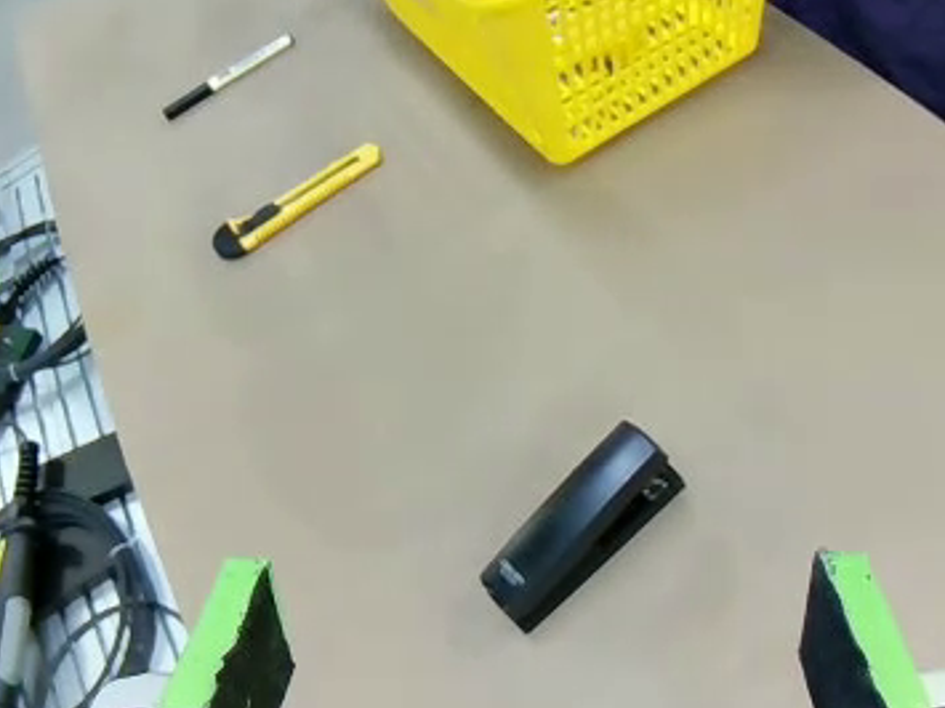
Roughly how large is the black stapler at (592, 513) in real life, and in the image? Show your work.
Real size ~ 11.3 cm
Edges: (500, 606), (658, 448)
Apparent size = sqrt((658 - 500)**2 + (606 - 448)**2) = 223 px
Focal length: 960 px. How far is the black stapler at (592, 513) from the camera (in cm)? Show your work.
Depth = focal length * real size / apparent size = 960 * 11.3 / 223 = 48.6 cm
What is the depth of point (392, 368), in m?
0.608
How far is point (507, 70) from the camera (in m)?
0.617
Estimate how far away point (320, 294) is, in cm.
65.9
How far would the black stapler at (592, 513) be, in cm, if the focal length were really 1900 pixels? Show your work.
Depth = focal length * real size / apparent size = 1900 * 11.3 / 223 = 96.3 cm
